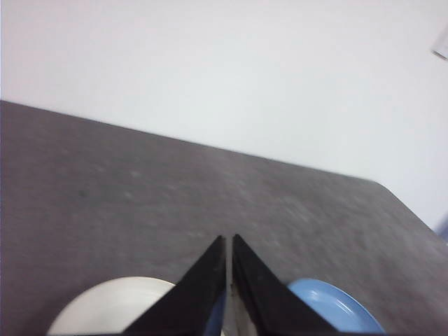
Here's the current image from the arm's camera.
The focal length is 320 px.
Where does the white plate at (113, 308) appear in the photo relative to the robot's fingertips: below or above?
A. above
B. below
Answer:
B.
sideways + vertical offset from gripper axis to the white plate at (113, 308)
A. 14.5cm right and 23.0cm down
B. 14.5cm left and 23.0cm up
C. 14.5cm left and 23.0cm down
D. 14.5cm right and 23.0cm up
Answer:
C.
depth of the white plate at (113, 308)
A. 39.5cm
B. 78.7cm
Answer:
A.
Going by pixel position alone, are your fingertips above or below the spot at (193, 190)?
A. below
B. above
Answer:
A.
